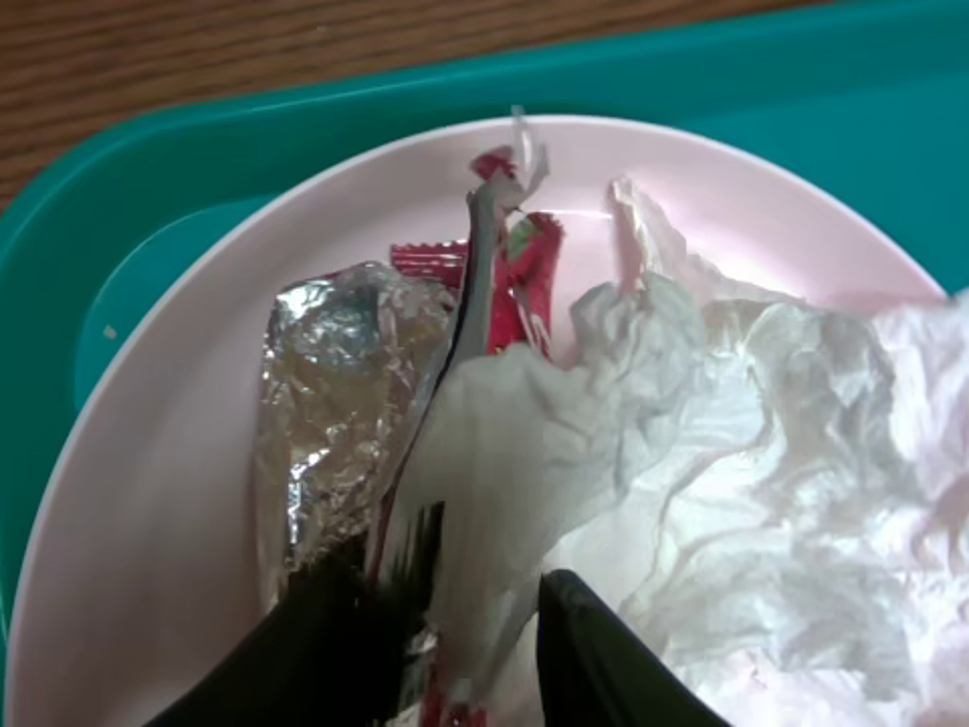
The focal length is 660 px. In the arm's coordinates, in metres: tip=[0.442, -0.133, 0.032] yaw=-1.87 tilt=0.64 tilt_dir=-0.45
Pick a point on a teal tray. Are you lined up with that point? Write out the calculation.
Teal tray: pixel (915, 101)
Spot straight below the gripper: (441, 597)
Offset right in the picture: about 0.115 m
Offset up in the picture: about 0.107 m
Picture right, in the arm's axes = (cos(yaw), sin(yaw)) = (cos(-1.87), sin(-1.87)) = (-0.295, -0.956)
Picture up, in the arm's axes = (-sin(yaw), cos(yaw)) = (0.956, -0.295)
Move = offset right * picture right + offset up * picture up = 0.115 * (-0.295, -0.956) + 0.107 * (0.956, -0.295) = (0.068, -0.142) m
Goal = tip + move = (0.442, -0.133) + (0.068, -0.142) = (0.510, -0.275) m
Distance to move = sqrt(0.068^2 + (-0.142)^2) = 0.157 m
Lined up (within 0.02 m)? 0.157 >= 0.02, so no
